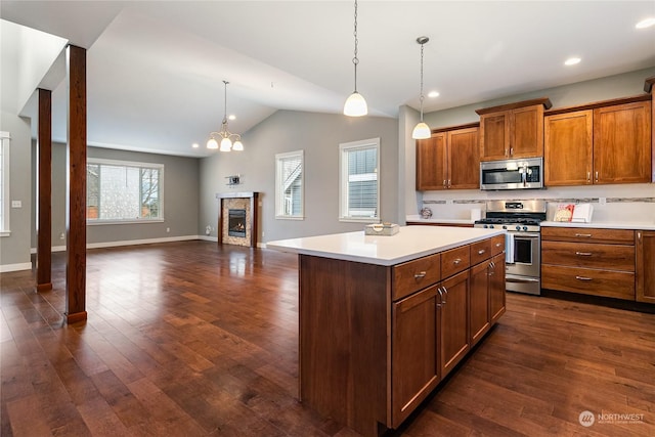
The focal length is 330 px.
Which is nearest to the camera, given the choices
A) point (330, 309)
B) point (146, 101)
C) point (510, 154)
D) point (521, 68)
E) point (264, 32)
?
point (330, 309)

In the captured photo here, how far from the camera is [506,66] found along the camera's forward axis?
3627mm

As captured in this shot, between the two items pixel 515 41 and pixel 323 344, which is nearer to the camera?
pixel 323 344

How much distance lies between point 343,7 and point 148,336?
3.16m

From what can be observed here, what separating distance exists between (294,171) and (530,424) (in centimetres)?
674

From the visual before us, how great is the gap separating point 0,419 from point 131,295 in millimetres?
2449

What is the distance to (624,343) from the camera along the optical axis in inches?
104

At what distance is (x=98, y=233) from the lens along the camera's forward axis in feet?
27.7

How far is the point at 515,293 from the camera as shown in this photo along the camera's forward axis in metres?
4.16

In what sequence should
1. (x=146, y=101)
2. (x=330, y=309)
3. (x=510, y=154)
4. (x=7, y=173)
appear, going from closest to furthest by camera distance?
(x=330, y=309) → (x=510, y=154) → (x=7, y=173) → (x=146, y=101)

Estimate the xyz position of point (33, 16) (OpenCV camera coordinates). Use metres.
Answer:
(-2.37, -1.63, 2.62)

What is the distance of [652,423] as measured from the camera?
1.67 meters

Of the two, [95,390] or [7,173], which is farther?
[7,173]

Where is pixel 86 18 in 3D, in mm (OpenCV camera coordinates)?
(-1993, -1650, 2688)

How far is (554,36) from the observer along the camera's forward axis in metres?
2.98

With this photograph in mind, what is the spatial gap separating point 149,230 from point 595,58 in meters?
10.2

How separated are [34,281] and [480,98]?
7.02m

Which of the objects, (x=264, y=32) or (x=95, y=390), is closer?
(x=95, y=390)

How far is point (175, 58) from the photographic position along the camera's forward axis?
4.74m

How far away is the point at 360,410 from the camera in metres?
1.58

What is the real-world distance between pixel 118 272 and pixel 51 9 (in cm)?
399

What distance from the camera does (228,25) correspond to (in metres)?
2.89

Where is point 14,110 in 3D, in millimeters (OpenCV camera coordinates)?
(-5050, -1752, 5250)
